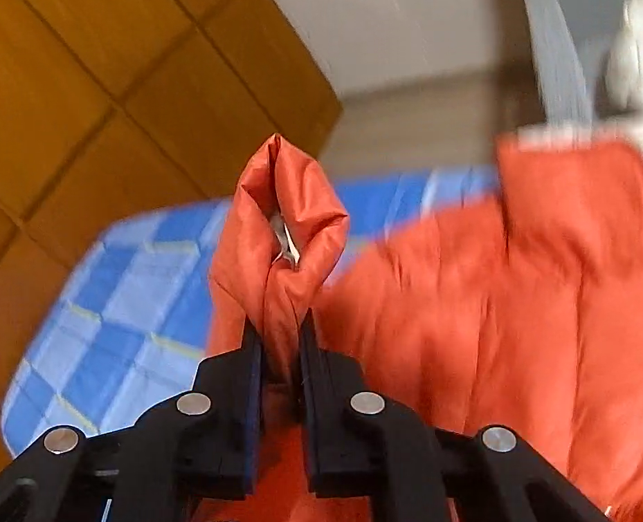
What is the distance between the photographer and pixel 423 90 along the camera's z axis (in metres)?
1.48

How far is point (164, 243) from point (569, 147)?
0.62 m

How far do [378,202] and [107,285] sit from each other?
0.53 m

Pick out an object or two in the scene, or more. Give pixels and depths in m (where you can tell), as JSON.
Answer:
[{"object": "sheet", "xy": [113, 308], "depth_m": 0.658}, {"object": "orange sleeve", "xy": [286, 225]}, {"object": "jacket", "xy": [590, 322], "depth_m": 0.234}]

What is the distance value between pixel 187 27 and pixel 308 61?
0.54 meters

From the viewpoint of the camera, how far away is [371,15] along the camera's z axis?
1280 millimetres

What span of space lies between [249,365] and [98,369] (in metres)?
0.59

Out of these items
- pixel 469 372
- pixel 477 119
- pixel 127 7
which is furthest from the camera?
pixel 477 119

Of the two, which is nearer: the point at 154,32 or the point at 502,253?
the point at 502,253

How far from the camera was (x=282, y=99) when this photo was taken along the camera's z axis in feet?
4.52

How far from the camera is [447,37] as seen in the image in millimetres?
1242

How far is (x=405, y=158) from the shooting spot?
4.412ft

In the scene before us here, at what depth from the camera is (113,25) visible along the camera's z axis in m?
0.89

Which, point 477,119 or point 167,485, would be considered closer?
point 167,485

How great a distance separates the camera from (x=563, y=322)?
0.814 ft

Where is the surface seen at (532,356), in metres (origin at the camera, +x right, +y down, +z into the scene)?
(0.135, 0.063, 0.246)

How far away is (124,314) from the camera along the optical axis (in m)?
0.63

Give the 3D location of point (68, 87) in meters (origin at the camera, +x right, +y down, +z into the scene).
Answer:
(-0.597, -0.403, 0.823)
